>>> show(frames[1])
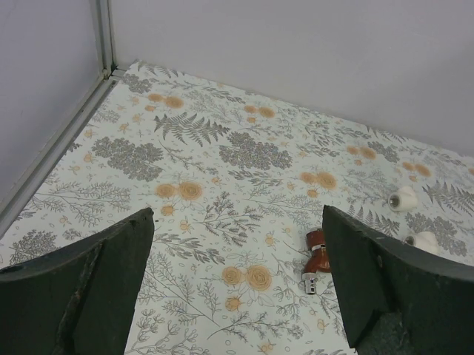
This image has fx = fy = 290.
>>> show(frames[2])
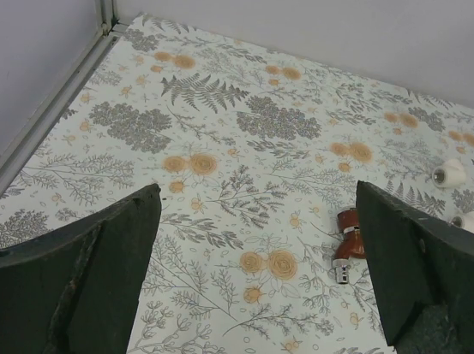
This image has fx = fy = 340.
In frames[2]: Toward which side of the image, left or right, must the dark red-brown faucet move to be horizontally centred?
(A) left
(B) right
(A)
